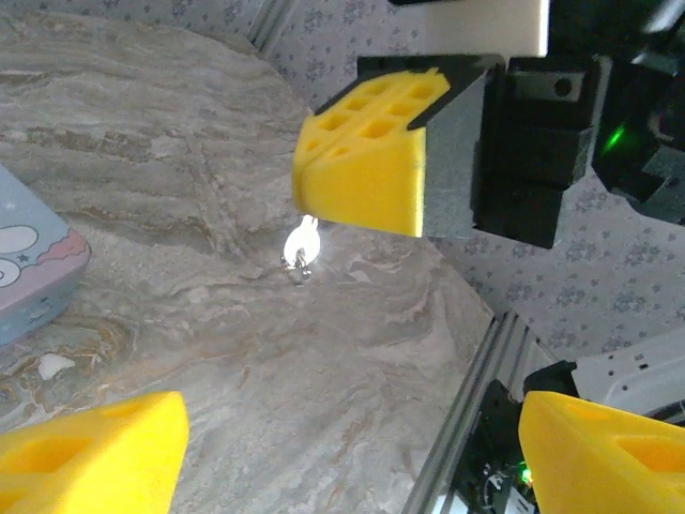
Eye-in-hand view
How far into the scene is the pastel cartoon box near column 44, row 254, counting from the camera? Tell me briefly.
269 mm.
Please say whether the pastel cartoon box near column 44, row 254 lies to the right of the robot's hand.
No
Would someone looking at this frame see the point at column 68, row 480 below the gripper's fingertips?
Yes.
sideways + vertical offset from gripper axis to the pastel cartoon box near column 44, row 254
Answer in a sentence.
Go 200 mm left and 42 mm down.
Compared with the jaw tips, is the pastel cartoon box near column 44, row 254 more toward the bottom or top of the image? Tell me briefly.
The pastel cartoon box near column 44, row 254 is closer to the top edge than the jaw tips.
